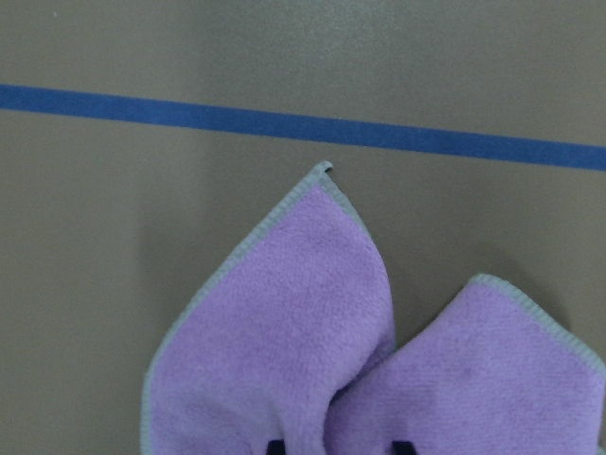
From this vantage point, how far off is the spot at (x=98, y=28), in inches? 7.0
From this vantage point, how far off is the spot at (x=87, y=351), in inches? 7.4
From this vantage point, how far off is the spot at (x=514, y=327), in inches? 6.9
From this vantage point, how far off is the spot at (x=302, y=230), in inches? 7.1
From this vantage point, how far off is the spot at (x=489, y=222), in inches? 7.3
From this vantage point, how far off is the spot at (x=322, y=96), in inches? 7.1
